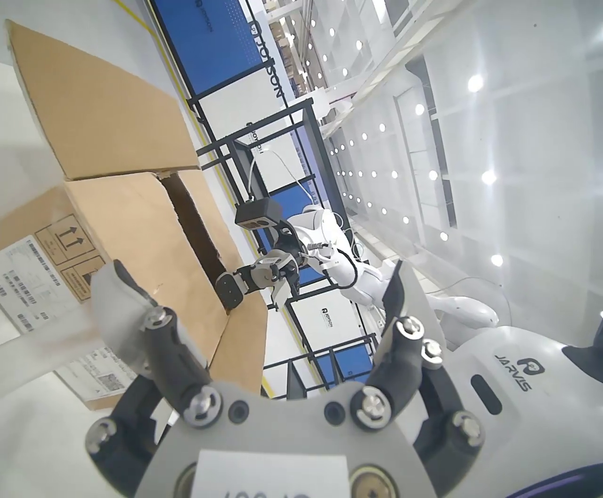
Query: Which is nearer to us in this shot, the box near (131, 220) or point (396, 362)?
Result: point (396, 362)
Query: how far the box near (131, 220) from point (390, 65)
Result: 6.029 m
Query: Determine whether point (63, 85) or point (80, 29) is closer to the camera.
Result: point (63, 85)
